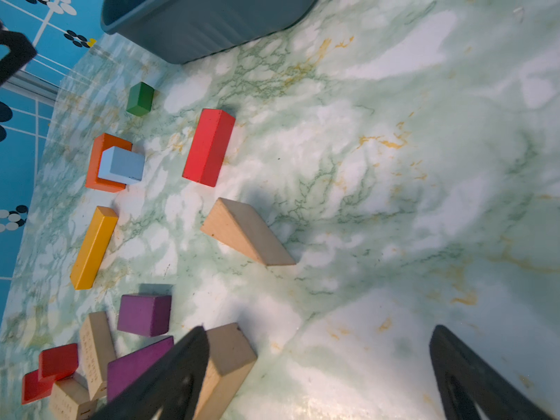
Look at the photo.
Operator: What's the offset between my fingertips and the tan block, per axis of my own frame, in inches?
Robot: 1.9 in to the left, 1.9 in down, 0.9 in forward
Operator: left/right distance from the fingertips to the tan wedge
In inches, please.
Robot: 1.6 in to the left
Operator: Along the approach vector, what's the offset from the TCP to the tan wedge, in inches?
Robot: 2.0 in
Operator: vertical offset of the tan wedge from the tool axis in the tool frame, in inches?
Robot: 0.6 in up
